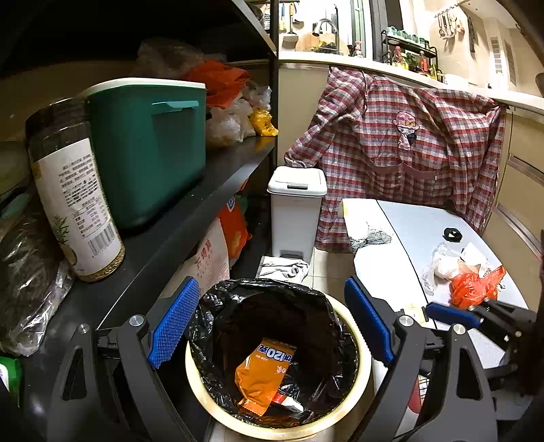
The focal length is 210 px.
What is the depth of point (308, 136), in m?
0.750
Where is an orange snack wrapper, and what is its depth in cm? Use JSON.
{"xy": [263, 370], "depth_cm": 36.4}
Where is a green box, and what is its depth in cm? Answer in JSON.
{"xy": [149, 149], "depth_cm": 18.4}
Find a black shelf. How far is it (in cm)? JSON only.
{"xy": [190, 203], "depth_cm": 26.4}
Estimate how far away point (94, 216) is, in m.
0.121
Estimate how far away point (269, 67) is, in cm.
65.4
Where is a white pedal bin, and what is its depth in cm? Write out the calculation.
Location: (295, 207)
Opposite edges: (271, 207), (318, 217)
Apparent size = √((318 − 271)² + (217 − 207)²) = 48 px
Actual size ≈ 16.7 cm
Depth = focal length × actual size / apparent size = 210 × 16.7 / 48 = 73.1 cm
